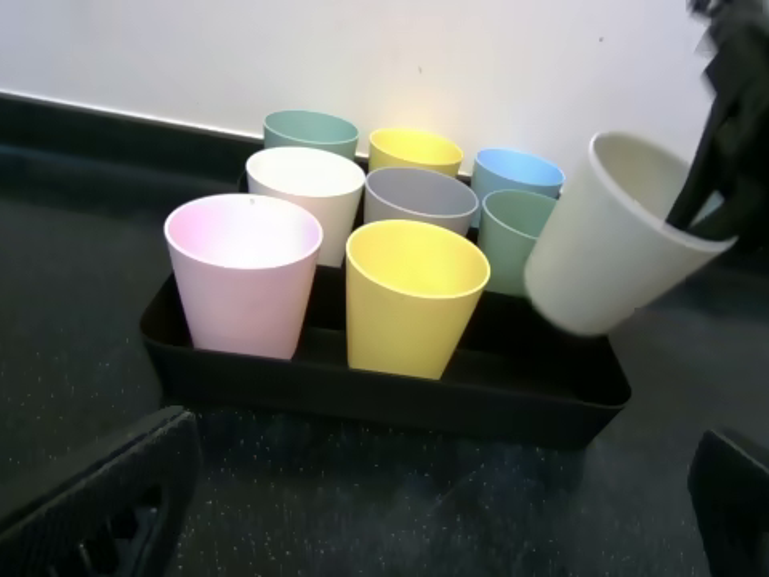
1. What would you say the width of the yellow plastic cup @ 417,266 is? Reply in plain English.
Best guess: 65 mm.
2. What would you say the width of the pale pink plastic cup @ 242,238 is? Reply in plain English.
Best guess: 65 mm.
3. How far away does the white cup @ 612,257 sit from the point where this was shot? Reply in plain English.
The camera is 243 mm from the white cup @ 612,257.
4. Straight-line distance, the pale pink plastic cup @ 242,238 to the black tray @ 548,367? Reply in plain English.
Estimated: 217 mm.
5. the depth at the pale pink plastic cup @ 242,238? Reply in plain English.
About 295 mm from the camera.
